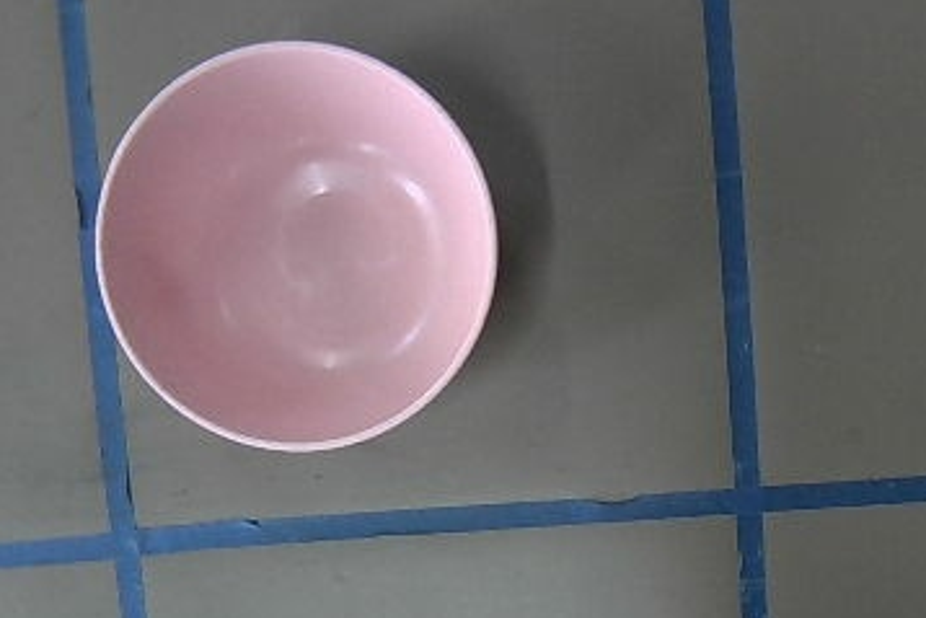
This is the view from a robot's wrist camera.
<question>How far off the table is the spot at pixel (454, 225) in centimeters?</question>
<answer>2.6 cm.</answer>
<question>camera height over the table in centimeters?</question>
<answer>45.1 cm.</answer>
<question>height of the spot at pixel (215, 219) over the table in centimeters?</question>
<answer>1.9 cm.</answer>
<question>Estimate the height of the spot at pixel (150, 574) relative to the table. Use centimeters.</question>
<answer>0.0 cm.</answer>
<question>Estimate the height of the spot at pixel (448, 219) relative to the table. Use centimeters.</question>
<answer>2.3 cm.</answer>
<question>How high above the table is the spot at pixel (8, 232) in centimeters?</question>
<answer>0.0 cm.</answer>
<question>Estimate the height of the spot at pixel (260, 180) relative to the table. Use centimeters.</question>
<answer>1.6 cm.</answer>
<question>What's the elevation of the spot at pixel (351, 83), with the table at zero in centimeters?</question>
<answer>4.5 cm.</answer>
